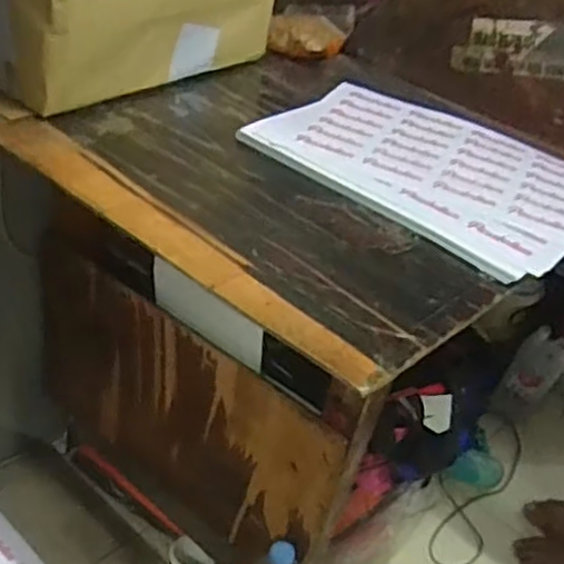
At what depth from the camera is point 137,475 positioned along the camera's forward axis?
118.9 centimetres

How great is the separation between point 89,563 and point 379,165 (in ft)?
2.71

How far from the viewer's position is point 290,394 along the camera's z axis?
871mm

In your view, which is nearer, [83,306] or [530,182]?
[530,182]

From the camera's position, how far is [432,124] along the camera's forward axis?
88.7cm

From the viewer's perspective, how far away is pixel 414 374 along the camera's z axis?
103.7 centimetres

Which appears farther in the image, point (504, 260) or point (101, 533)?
point (101, 533)

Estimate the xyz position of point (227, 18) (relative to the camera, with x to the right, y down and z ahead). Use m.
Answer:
(-0.070, -0.303, 0.921)

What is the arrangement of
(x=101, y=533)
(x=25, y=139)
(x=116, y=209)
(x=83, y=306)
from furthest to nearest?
(x=101, y=533) > (x=83, y=306) > (x=25, y=139) > (x=116, y=209)

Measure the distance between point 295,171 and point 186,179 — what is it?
11.5 centimetres

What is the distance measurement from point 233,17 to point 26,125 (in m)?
0.30

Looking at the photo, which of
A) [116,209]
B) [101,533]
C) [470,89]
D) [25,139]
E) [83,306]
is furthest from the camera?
[101,533]

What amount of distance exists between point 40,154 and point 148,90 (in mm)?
196

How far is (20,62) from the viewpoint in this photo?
0.77 metres

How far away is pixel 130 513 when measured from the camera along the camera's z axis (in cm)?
125.5

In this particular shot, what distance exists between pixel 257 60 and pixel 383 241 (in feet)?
1.39

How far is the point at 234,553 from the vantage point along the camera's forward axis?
1.08 meters

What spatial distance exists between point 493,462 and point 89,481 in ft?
2.75

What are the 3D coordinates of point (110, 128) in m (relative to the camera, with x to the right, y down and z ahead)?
(-0.185, -0.158, 0.789)

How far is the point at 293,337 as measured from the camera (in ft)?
1.79

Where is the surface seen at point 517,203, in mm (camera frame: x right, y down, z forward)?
(226, -70, 758)

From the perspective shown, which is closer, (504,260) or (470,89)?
(504,260)

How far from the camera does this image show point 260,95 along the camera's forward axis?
0.90 metres
